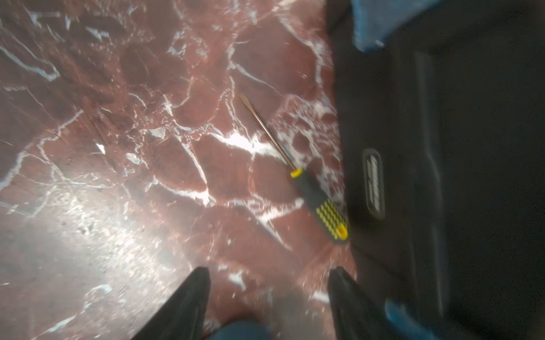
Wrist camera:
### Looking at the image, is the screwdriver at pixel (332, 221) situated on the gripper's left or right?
right

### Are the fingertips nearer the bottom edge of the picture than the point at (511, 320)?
no

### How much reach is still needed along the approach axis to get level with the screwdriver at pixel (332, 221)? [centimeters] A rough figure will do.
10

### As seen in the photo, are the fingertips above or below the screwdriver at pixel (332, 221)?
below

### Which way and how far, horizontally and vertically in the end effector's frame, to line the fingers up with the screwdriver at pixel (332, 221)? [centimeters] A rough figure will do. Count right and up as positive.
7, -5

